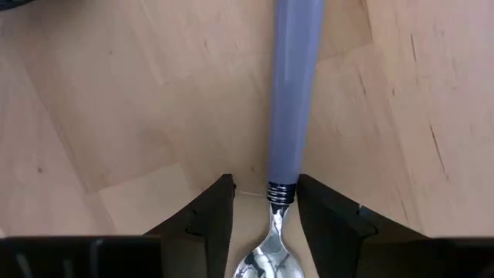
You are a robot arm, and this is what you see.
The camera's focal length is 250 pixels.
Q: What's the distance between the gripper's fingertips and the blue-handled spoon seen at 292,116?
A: About 0.033 metres
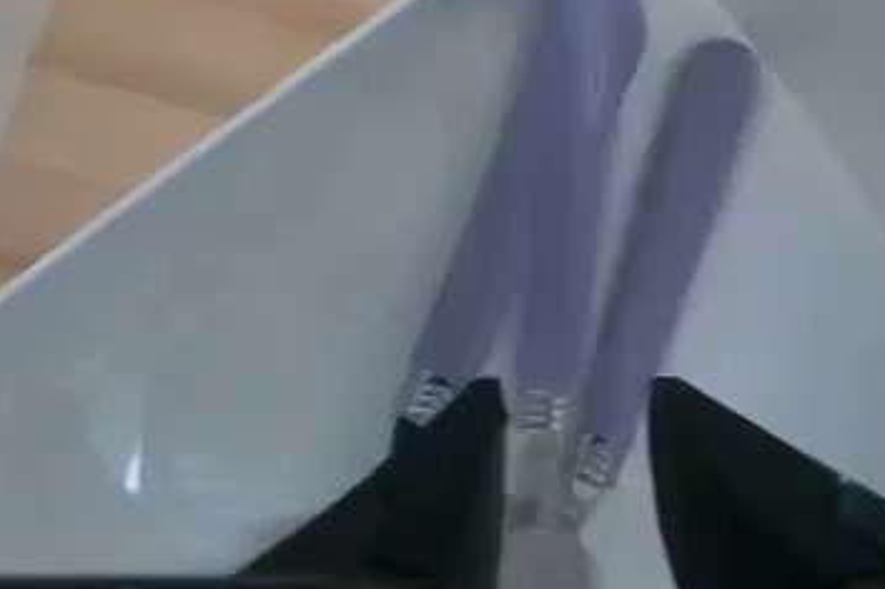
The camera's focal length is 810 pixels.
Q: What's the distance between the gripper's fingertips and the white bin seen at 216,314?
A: About 0.089 metres
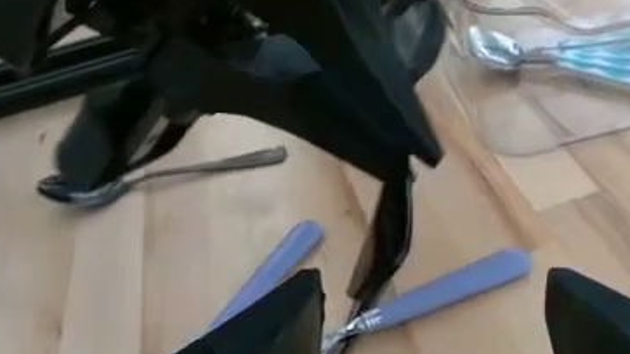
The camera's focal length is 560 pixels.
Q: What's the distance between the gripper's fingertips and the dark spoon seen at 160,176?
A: About 0.350 metres
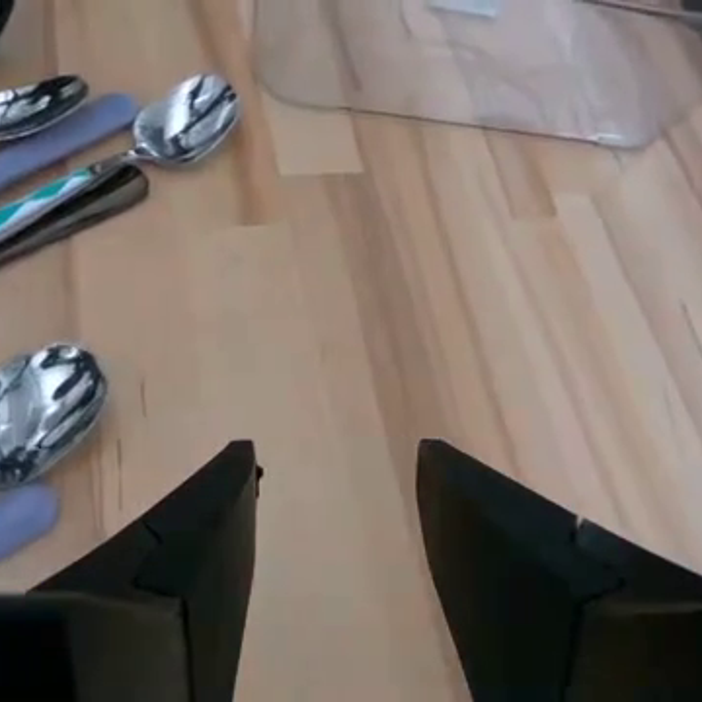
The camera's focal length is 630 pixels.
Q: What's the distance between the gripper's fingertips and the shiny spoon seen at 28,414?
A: About 0.141 metres
